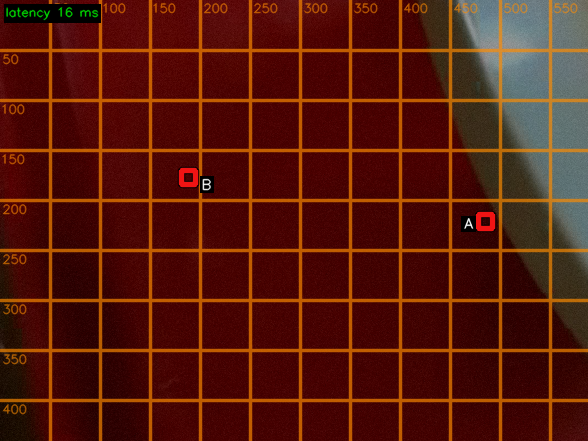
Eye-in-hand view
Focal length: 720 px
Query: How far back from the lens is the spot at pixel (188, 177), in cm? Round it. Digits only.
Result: 15
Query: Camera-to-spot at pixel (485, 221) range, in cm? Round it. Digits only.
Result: 16
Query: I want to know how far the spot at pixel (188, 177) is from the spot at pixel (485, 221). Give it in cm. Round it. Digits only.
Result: 7
